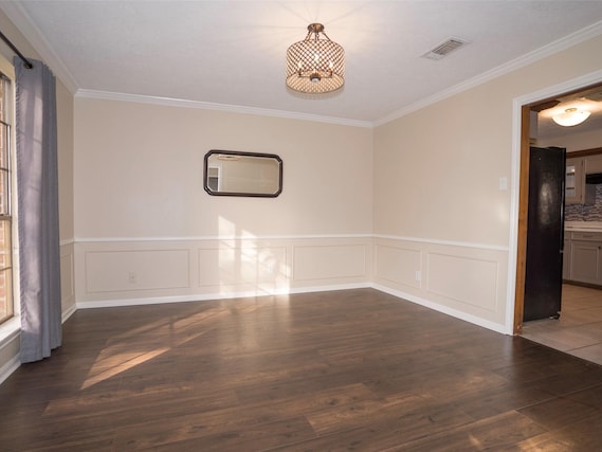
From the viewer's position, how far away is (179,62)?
3299 millimetres

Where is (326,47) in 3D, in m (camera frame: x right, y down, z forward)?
(0.17, -1.24, 2.44)

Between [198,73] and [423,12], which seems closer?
[423,12]

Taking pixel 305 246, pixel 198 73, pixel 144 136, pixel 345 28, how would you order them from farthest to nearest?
pixel 305 246
pixel 144 136
pixel 198 73
pixel 345 28

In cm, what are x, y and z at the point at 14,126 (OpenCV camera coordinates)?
(-215, -75, 261)

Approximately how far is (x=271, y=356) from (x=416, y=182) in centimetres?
297

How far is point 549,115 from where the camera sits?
485 centimetres

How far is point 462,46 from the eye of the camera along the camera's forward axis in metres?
2.99

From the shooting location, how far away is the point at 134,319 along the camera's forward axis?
12.2 ft

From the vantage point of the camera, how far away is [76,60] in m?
3.26

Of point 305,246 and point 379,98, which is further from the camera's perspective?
point 305,246

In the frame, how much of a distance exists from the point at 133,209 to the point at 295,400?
3194mm

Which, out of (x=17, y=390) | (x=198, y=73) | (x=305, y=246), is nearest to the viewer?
(x=17, y=390)

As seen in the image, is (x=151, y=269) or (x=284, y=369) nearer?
(x=284, y=369)

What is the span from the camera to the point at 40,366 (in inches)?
99.9

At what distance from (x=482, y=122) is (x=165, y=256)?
3965 millimetres

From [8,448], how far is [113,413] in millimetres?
466

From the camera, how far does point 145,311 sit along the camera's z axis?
401 cm

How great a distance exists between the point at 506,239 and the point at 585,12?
1888mm

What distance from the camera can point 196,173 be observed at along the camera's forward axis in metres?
4.53

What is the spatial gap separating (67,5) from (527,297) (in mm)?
4837

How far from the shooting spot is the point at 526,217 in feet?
11.1

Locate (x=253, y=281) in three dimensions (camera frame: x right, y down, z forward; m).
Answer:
(-0.66, 0.76, 4.84)
